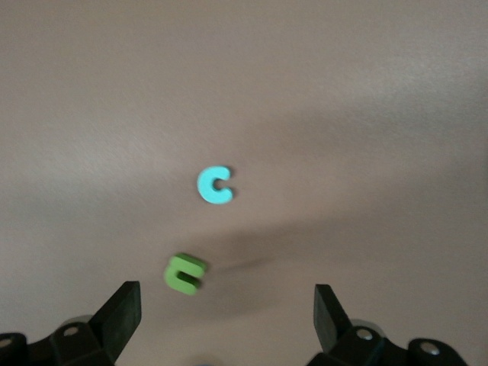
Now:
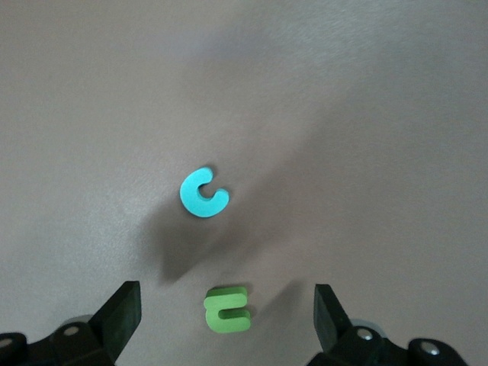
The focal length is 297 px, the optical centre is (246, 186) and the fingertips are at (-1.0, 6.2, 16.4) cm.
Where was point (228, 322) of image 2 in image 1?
[180, 283]
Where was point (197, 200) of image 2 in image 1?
[208, 188]
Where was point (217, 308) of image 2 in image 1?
[178, 269]
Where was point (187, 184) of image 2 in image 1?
[206, 173]
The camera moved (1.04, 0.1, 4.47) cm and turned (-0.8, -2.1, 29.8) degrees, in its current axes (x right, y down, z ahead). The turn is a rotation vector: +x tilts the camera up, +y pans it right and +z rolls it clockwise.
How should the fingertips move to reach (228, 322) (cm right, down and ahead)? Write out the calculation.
In image 1: (180, 283)
Lens distortion: small
Corrected for the turn = (180, 283) rotated by (0.8, 2.1, -29.8) degrees = (246, 295)
Disparity in y = 295 − 322 = -27 px
Pixels from centre = 295 − 186 = 109 px
Depth = (focal length × move down − pixels from centre × move ahead) / disparity = (297 × 0.1 − 109 × 4.47) / (-27) = (29.7 − 487.23) / (-27) = -457.53 / (-27) = 16.9 cm
Right of the camera = (x − centre x) × depth / focal length = (228 − 246) × 16.9 / 297 = -1.0 cm
Down from the camera = (y − centre y) × depth / focal length = (322 − 186) × 16.9 / 297 = 7.7 cm
Offset = (right, down, depth) − fingertips = (-1.0, 7.7, 16.9) − (-1.0, 6.2, 16.4) = (0.0, 1.5, 0.5) cm
Between the fingers? maybe
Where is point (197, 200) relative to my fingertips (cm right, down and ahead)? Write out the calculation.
In image 1: (208, 188)
Lens distortion: small
Corrected for the turn = (208, 188) rotated by (0.8, 2.1, -29.8) degrees = (223, 200)
Disparity in x = 223 − 197 = 26 px
Pixels from centre = 223 − 246 = -23 px
Depth = (focal length × move right − pixels from centre × move ahead) / disparity = (297 × 1.04 − (-23) × 4.47) / 26 = (308.88 − (-102.81)) / 26 = 411.69 / 26 = 15.8 cm
Right of the camera = (x − centre x) × depth / focal length = (197 − 246) × 15.8 / 297 = -2.6 cm
Down from the camera = (y − centre y) × depth / focal length = (200 − 186) × 15.8 / 297 = 0.7 cm
Offset = (right, down, depth) − fingertips = (-2.6, 0.7, 15.8) − (-1.0, 6.2, 16.4) = (-1.6, -5.5, -0.6) cm
Between the fingers? no
